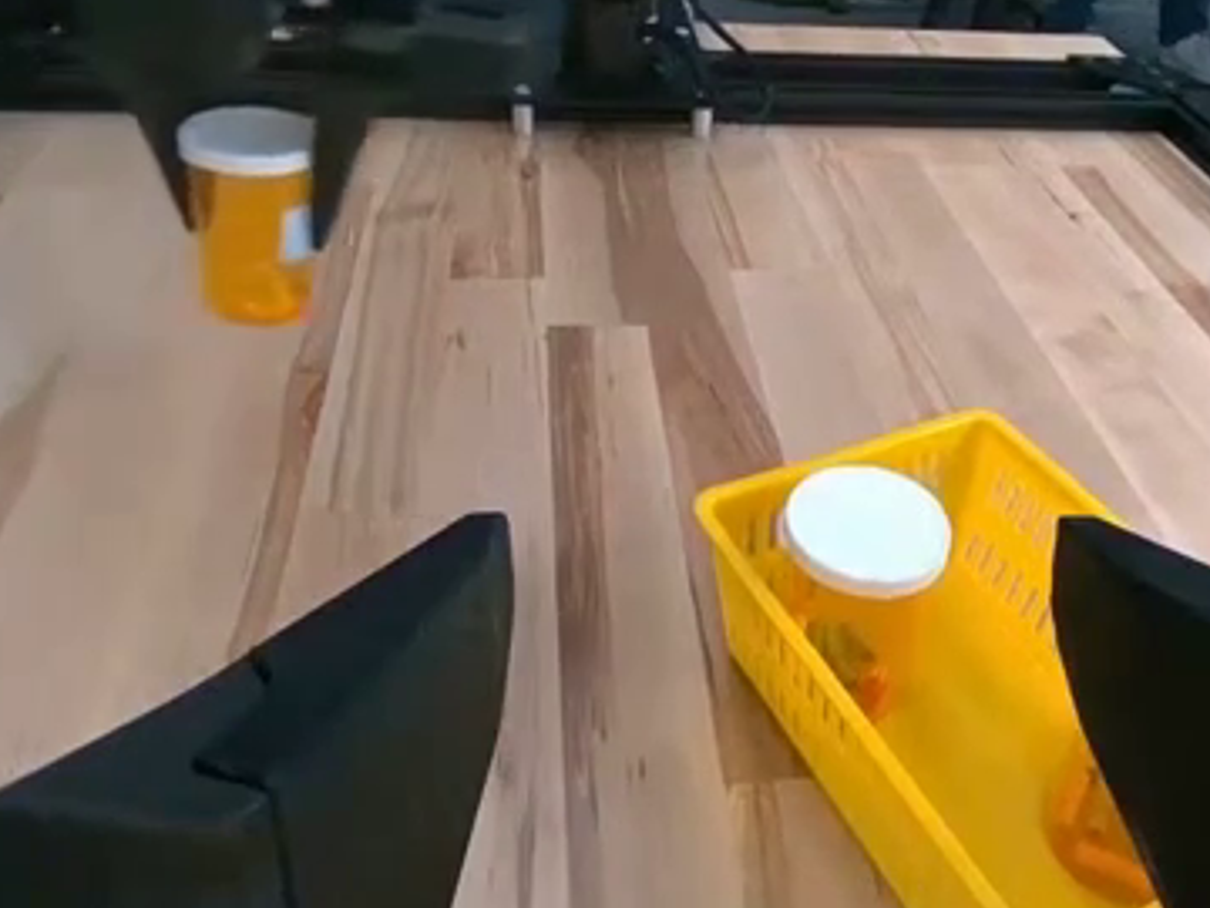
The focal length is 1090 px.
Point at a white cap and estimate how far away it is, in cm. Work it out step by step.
Pixel: (865, 529)
Edges: (781, 533), (949, 533)
Span in pixels = 949 - 781 = 168 px
Physical span ~ 4.6 cm
Depth = focal length * physical span / span in pixels = 1090 * 4.6 / 168 = 29.8 cm
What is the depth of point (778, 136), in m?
0.67
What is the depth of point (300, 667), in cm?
7.3
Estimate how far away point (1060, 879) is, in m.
0.29
